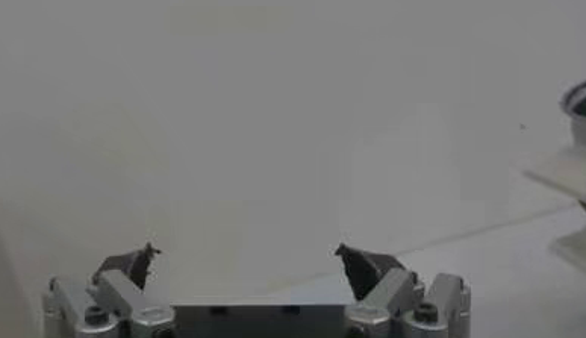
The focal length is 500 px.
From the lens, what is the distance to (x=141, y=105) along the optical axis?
25.26 inches

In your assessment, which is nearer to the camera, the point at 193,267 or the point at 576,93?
the point at 576,93

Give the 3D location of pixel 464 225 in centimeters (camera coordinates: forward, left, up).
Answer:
(75.7, -24.0, -7.8)

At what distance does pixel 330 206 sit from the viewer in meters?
0.720

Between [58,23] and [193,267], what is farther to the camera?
[193,267]

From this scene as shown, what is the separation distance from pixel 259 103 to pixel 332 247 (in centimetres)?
23.2

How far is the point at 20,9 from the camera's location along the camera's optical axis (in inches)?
23.16

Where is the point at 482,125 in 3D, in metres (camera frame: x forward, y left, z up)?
(0.726, -0.256, 0.062)

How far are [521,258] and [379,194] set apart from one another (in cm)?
18.7

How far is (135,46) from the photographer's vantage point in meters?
0.622

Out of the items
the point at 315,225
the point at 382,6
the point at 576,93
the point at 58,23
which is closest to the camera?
the point at 576,93

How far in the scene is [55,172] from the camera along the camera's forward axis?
0.644 m

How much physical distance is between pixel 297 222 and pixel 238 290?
0.133 metres

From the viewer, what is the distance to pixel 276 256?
72.5cm

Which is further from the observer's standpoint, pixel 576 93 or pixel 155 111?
pixel 155 111

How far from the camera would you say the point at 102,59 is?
0.619 metres

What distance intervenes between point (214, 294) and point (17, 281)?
0.284 meters

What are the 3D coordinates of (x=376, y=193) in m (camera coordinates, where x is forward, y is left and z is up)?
(0.725, -0.113, -0.033)

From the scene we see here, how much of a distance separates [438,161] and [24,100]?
0.571 meters

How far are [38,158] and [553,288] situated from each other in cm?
64.2

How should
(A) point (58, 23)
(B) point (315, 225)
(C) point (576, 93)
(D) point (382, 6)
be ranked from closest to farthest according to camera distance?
(C) point (576, 93)
(A) point (58, 23)
(D) point (382, 6)
(B) point (315, 225)

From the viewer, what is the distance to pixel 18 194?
643 mm

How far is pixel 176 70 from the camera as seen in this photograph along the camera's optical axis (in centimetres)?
63.8
